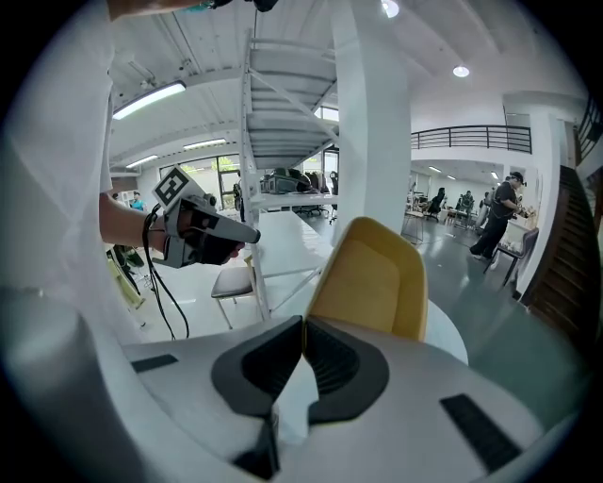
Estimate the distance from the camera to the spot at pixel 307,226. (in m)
I'd estimate 1.698 meters.
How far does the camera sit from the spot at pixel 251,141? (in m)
I'd say 0.859 meters.
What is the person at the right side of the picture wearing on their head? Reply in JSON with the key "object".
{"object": "cap"}
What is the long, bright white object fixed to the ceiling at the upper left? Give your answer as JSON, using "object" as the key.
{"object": "ceiling light"}
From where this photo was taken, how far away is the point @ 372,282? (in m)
About 0.162 meters from the camera.
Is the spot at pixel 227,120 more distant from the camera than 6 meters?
No.
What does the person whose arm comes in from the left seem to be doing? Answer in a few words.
Holding a hand-held gripper device
